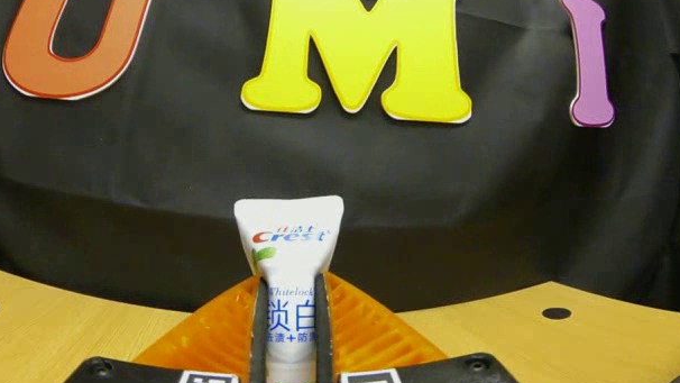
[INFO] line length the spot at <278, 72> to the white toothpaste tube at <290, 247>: 38.9 cm
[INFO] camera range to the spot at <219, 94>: 45.4 cm
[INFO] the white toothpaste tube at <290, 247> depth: 14.4 cm
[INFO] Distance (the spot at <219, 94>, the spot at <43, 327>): 41.9 cm
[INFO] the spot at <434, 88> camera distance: 50.6 cm
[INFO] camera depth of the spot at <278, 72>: 46.4 cm
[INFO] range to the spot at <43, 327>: 27.4 cm
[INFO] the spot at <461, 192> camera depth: 53.7 cm
